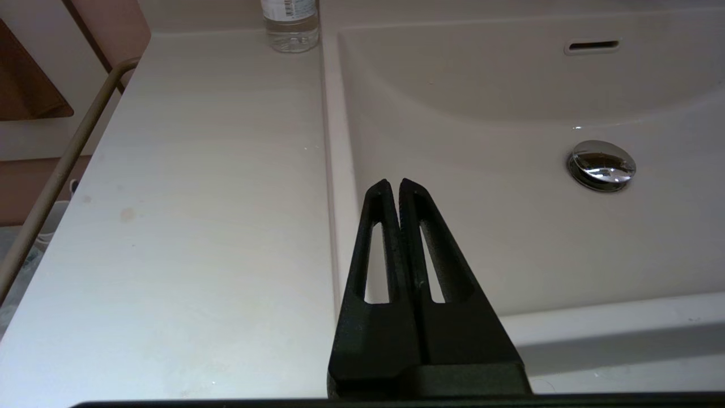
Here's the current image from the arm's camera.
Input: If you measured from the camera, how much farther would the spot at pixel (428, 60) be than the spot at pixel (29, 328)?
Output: 14.1 centimetres
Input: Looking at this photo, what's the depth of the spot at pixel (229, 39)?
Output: 52.0 centimetres
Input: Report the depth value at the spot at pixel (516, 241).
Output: 33.9 centimetres
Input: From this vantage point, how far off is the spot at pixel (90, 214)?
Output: 33.4 centimetres
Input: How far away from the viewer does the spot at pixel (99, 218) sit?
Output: 33.1 centimetres
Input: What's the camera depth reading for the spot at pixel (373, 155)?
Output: 36.0 centimetres
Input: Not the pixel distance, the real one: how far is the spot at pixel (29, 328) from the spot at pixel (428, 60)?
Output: 42.9 centimetres
